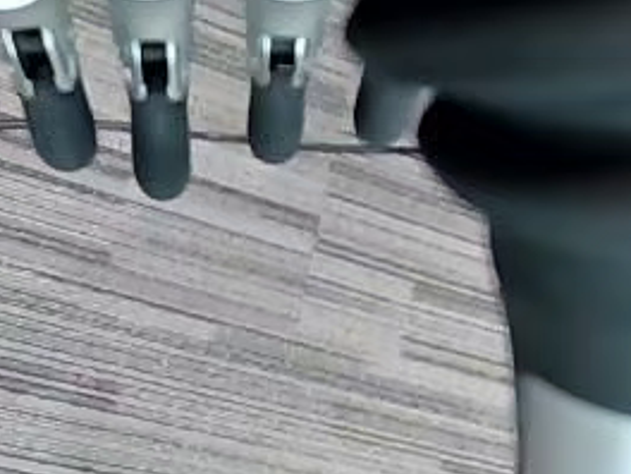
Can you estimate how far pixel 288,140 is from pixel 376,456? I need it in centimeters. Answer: About 56.8 centimeters.
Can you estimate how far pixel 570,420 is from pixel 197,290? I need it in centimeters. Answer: About 56.2 centimeters.
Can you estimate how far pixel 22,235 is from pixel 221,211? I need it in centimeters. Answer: About 17.7 centimeters.
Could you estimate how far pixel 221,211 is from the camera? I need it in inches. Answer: Close to 26.0 inches.
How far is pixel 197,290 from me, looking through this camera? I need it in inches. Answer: 25.1 inches or so.
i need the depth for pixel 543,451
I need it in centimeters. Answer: It's 9.8 centimeters away.
